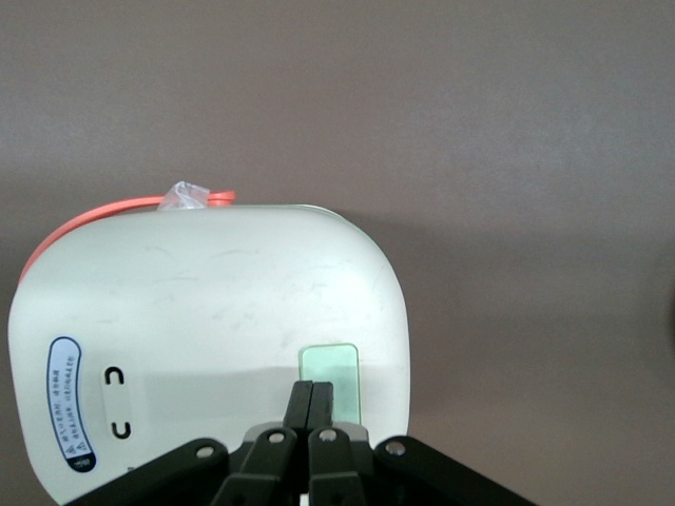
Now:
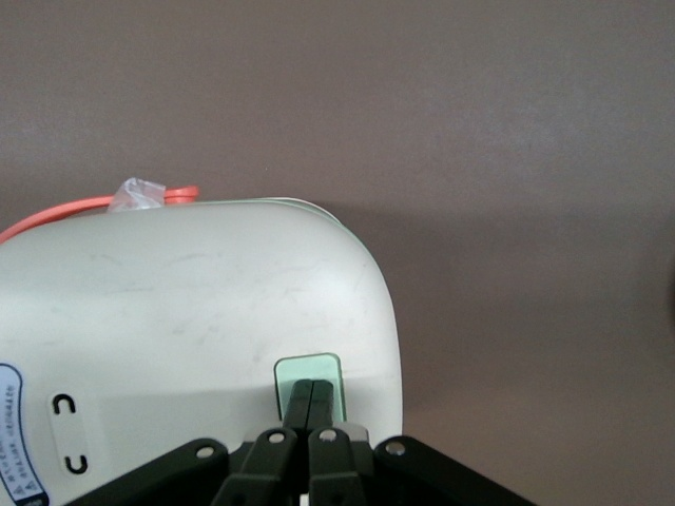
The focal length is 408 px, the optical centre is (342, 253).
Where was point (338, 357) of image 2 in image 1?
[356, 348]
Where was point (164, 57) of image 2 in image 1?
[202, 71]
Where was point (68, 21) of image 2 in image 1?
[118, 37]
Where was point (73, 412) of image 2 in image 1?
[121, 384]
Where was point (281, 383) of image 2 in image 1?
[305, 367]
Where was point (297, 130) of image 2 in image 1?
[321, 142]
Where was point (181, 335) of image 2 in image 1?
[220, 320]
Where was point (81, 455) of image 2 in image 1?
[126, 422]
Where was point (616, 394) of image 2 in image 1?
[615, 408]
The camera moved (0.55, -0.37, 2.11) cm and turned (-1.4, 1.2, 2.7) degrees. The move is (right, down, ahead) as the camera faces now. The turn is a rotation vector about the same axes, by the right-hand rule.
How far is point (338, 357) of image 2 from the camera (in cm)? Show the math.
Same point in image 1: (356, 348)
Lens distortion: small
Corrected for the turn = (356, 348) rotated by (1.4, -1.2, -2.7) degrees = (352, 337)
Disparity in y = 337 - 357 = -20 px
Pixels from centre = 337 - 253 = 84 px
Depth = (focal length * move down - pixels from centre * move ahead) / disparity = (408 * (-0.37) - 84 * 2.11) / (-20) = (-150.96 - 177.24) / (-20) = -328.2 / (-20) = 16.4 cm
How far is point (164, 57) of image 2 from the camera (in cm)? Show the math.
Same point in image 1: (202, 71)
Lens distortion: small
Corrected for the turn = (202, 71) rotated by (1.4, -1.2, -2.7) degrees = (182, 65)
Disparity in x = 182 - 164 = 18 px
Pixels from centre = 182 - 342 = -160 px
Depth = (focal length * move right - pixels from centre * move ahead) / disparity = (408 * 0.55 - (-160) * 2.11) / 18 = (224.4 - (-337.6)) / 18 = 562 / 18 = 31.2 cm
